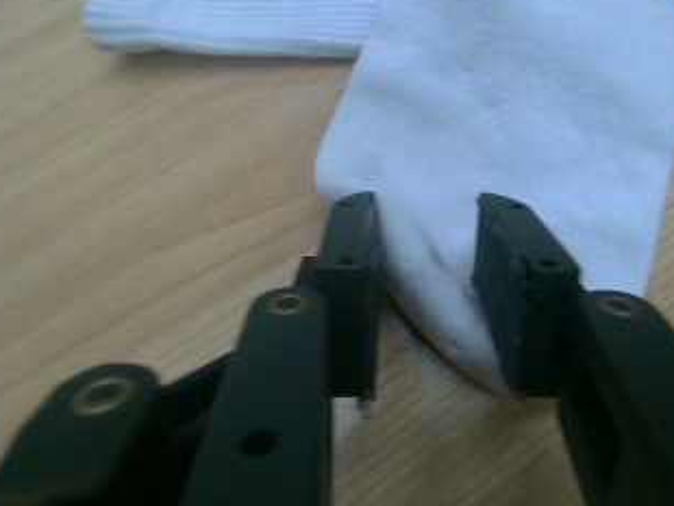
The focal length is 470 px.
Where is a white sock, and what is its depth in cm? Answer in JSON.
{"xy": [518, 92], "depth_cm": 11.8}
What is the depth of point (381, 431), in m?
0.102
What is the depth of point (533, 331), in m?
0.076
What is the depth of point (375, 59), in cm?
12.3
